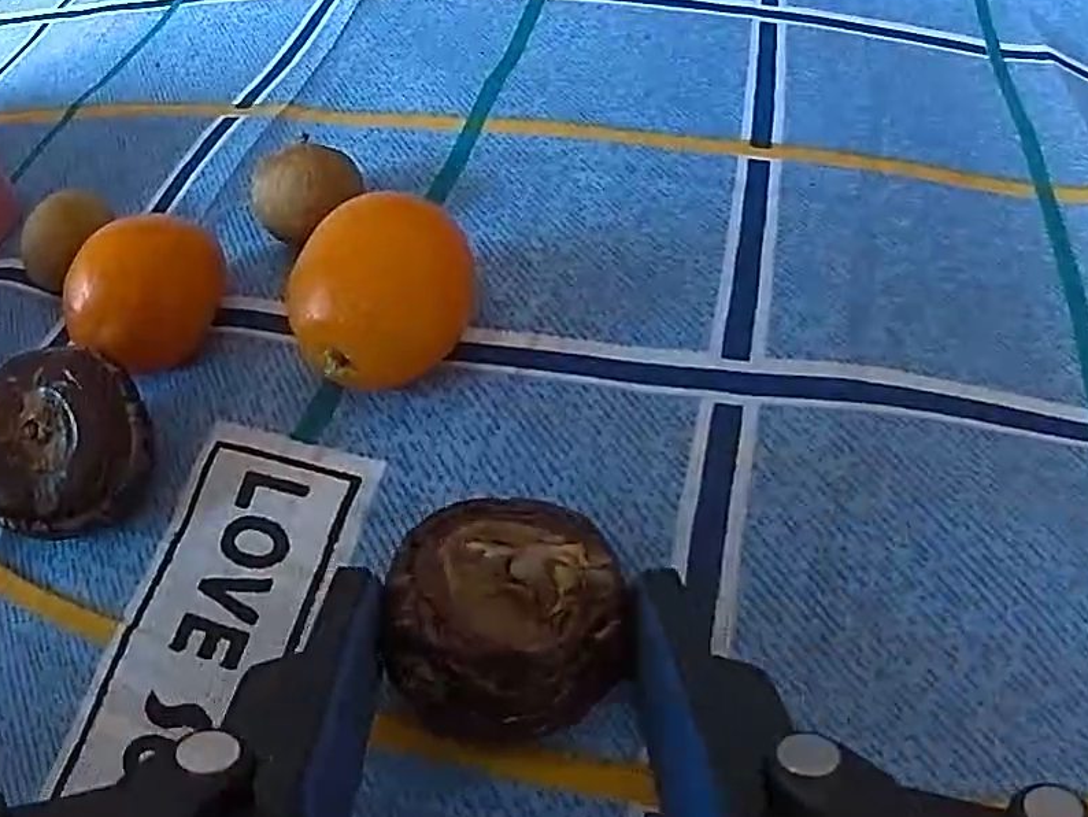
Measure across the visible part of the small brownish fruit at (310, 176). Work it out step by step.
True span ~ 2.5 cm
Edges: (259, 221), (339, 151)
Span in the image = sqrt((339 - 259)**2 + (221 - 151)**2) = 106 px
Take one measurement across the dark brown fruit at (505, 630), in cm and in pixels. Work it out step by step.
True span ~ 3.5 cm
Edges: (505, 499), (505, 740)
Span in the image = 740 - 499 = 241 px
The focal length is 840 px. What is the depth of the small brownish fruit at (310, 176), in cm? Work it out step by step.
Distance from the camera = focal length * true span / span in the image = 840 * 2.5 / 106 = 19.8 cm
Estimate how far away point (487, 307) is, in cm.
17.7
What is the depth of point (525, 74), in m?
0.238
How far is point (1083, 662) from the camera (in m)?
0.104
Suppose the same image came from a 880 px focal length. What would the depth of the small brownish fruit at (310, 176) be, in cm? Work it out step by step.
Distance from the camera = focal length * true span / span in the image = 880 * 2.5 / 106 = 20.8 cm
